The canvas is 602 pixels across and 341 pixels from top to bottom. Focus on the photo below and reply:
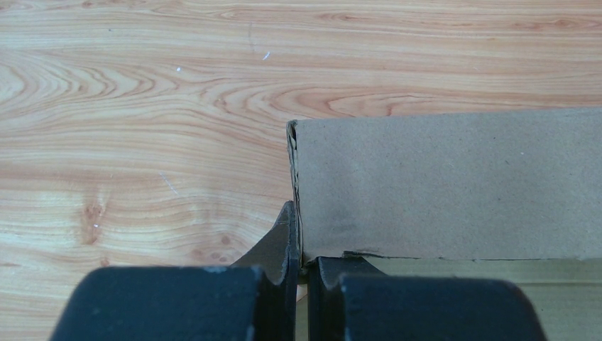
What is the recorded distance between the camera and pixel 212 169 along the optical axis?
200 millimetres

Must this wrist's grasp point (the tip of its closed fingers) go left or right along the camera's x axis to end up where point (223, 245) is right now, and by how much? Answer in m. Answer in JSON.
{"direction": "left", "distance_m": 0.050}

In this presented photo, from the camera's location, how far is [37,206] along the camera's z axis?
0.668ft

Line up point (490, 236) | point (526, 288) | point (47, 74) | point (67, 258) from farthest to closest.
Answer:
point (47, 74) > point (67, 258) > point (526, 288) > point (490, 236)

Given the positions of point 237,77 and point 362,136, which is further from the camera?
point 237,77

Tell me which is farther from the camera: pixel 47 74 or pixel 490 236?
pixel 47 74

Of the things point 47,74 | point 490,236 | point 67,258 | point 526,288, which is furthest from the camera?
point 47,74

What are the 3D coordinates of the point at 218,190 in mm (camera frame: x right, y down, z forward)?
(-56, 11, 196)

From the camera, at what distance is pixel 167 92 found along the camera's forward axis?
0.709 ft

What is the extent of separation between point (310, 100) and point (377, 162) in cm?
11.6

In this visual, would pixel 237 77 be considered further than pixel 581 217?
Yes

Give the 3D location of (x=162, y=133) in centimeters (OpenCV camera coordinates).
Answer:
(-9.9, -2.7, 20.9)

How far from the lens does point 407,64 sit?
0.677 feet

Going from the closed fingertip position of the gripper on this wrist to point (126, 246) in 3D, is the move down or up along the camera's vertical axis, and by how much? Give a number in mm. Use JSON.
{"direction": "down", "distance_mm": 29}

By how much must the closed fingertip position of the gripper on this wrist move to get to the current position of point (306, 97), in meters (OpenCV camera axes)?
(0.001, -0.068, 0.057)

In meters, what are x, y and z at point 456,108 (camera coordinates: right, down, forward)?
(0.097, -0.042, 0.197)

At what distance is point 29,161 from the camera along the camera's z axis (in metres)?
0.21

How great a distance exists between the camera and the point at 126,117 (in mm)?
214

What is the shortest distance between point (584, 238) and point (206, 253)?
17.7 cm

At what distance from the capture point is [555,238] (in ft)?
0.31

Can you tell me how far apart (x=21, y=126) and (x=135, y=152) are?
0.09 meters

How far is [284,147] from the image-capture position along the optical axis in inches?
7.83

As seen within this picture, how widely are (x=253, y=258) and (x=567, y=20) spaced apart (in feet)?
0.85

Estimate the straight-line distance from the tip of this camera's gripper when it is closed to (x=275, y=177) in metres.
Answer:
0.05

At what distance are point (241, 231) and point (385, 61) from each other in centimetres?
14.7

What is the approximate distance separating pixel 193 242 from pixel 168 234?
0.057 feet

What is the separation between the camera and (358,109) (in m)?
0.20
